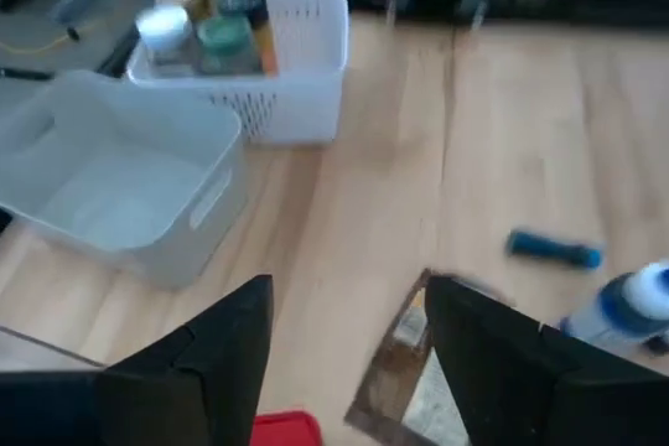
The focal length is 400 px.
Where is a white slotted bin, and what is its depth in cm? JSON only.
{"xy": [109, 161], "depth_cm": 40.6}
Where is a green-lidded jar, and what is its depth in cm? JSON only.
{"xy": [231, 56], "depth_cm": 32.9}
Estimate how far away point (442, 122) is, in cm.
41.4
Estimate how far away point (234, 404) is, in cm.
7.4
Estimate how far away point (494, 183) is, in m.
0.37
